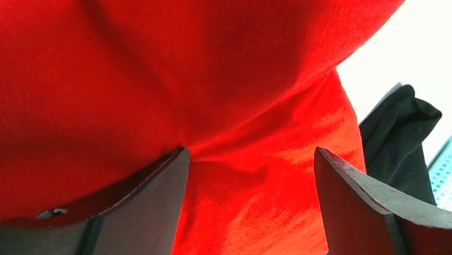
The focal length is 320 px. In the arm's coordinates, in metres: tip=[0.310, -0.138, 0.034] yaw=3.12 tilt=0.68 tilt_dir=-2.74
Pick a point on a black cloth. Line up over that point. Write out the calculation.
Black cloth: at (395, 130)
Where the gripper would land: (237, 144)
Error right in the picture ≈ 0.198 m
Error up in the picture ≈ -0.094 m, after correcting for the viewing angle (in raw pixels, the point is above the landing spot)
Picture right, in the arm's axes = (cos(yaw), sin(yaw)) = (cos(3.12), sin(3.12)) = (-1.000, 0.022)
Picture up, in the arm's axes = (-sin(yaw), cos(yaw)) = (-0.022, -1.000)
Move = error right * picture right + error up * picture up = 0.198 * (-1.000, 0.022) + (-0.094) * (-0.022, -1.000) = (-0.196, 0.098) m
New position = tip + move = (0.310, -0.138) + (-0.196, 0.098) = (0.114, -0.040) m
Distance to move = sqrt((-0.196)^2 + 0.098^2) = 0.219 m
Lined up before moving (within 0.02 m)? 0.219 >= 0.02, so no
